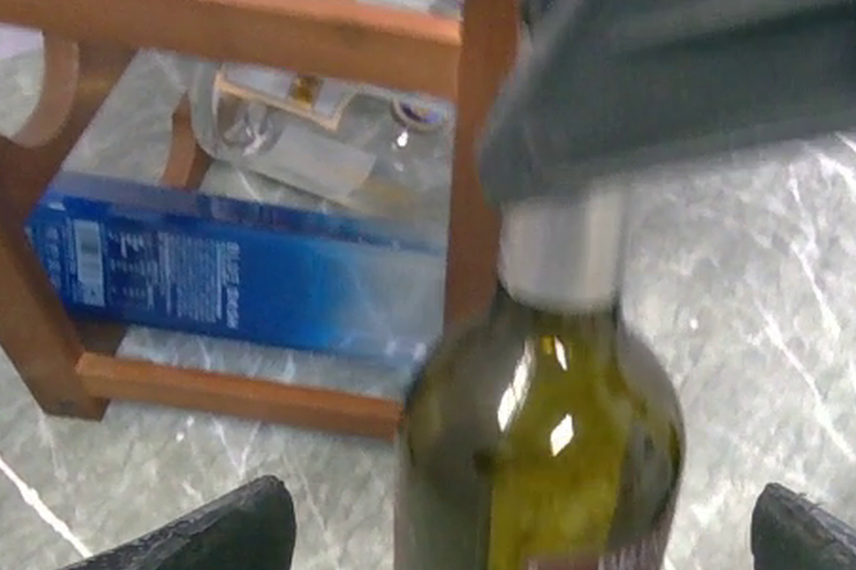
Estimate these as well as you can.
Input: If a pan meant to centre the blue box at (184, 262) went the wrong way, which edge of the view would the blue box at (184, 262) drift toward, left or right?
Output: left
Input: Hit the blue box at (184, 262) sideways toward the nearest side edge of the frame. Which way is that, right or left?
Output: left
